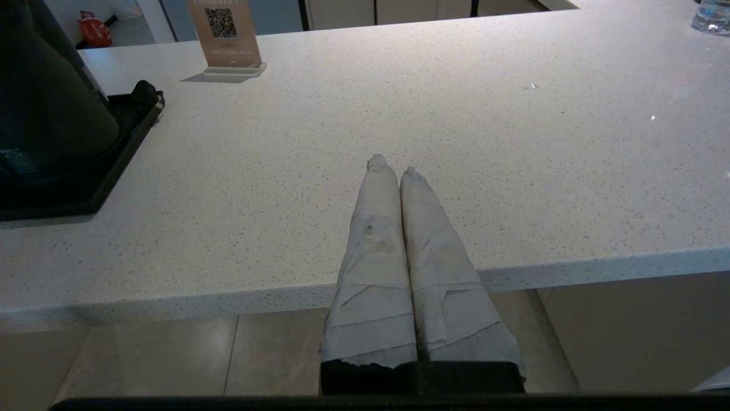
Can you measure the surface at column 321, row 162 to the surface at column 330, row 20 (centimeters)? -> 166.5 centimeters.
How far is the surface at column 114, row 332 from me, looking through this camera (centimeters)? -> 123.0 centimeters.
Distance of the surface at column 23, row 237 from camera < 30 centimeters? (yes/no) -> No.
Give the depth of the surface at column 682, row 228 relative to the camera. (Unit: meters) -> 0.335 meters.
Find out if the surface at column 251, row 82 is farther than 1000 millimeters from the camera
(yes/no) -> No.
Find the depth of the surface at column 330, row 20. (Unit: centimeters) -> 182.6 centimeters.
